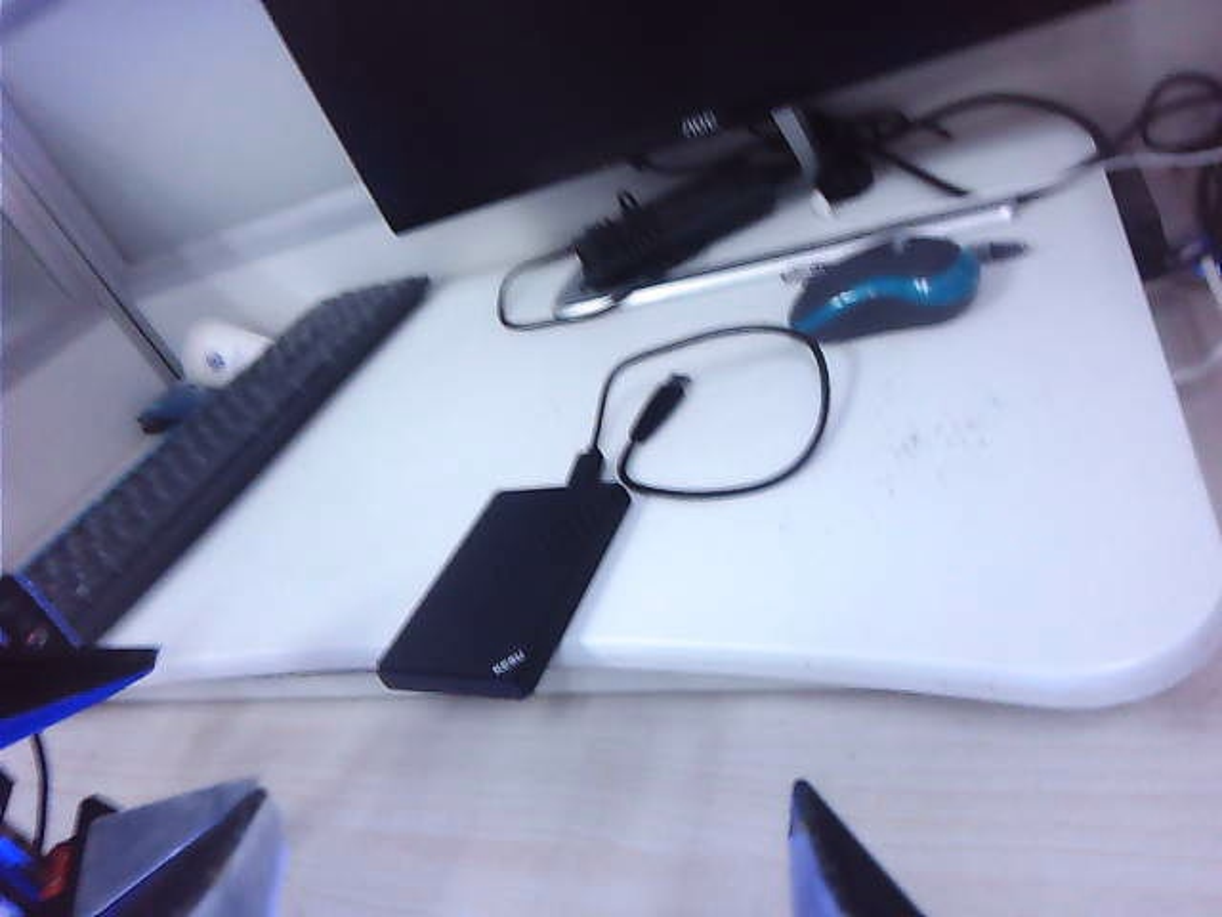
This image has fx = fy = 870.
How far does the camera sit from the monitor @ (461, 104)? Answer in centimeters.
60.2 cm
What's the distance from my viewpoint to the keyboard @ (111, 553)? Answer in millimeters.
563 mm
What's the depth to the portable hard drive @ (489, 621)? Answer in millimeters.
372 mm
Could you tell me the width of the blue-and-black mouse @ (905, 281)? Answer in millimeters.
44 mm
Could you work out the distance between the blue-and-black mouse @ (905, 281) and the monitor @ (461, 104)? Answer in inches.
13.6 in
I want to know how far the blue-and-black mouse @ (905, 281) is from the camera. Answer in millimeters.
424 mm
